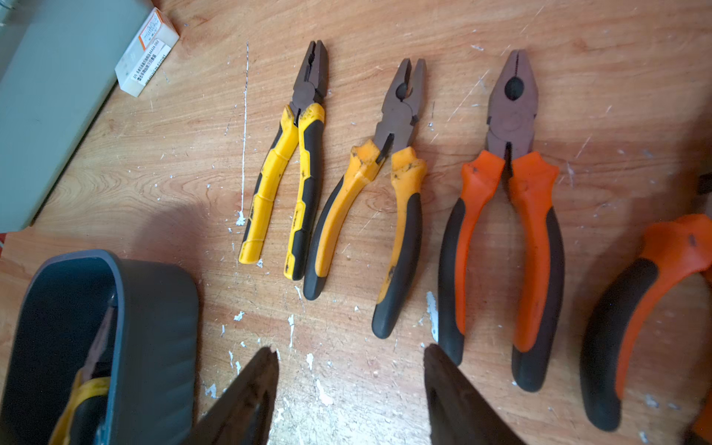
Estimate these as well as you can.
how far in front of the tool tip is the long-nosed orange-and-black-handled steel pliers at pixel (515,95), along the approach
About 9.0 centimeters.

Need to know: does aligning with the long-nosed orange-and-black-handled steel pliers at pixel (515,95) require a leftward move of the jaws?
no

